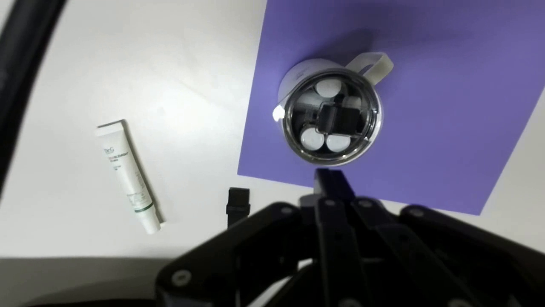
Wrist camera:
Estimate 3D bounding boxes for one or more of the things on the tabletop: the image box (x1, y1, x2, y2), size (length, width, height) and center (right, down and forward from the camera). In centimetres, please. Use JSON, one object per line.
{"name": "white cosmetic tube", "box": [96, 122, 161, 234], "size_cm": [13.9, 3.0, 2.1], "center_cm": [-16.6, 3.1, 37.7]}

